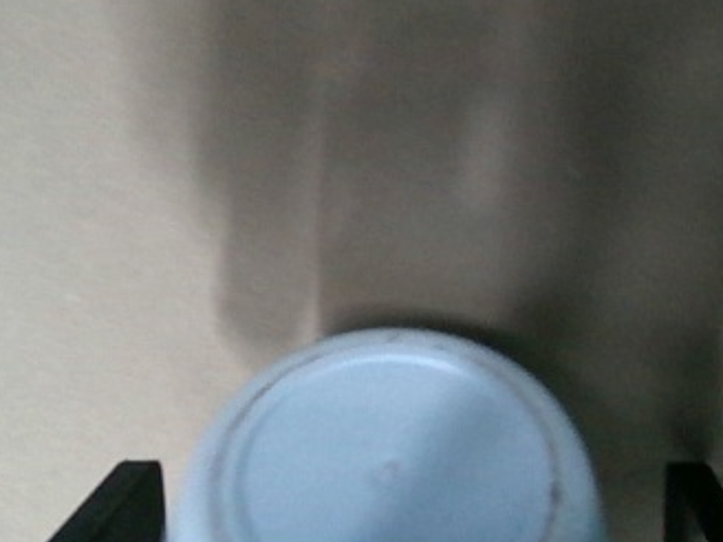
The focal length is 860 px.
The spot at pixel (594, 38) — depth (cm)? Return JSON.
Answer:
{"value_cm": 9.8}
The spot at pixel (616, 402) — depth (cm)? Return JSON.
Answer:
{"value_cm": 14.1}
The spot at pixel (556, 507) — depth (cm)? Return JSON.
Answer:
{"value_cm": 12.1}
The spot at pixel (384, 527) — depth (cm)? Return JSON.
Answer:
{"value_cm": 12.2}
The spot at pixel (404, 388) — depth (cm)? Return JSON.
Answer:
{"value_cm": 13.1}
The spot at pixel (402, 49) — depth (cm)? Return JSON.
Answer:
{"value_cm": 10.7}
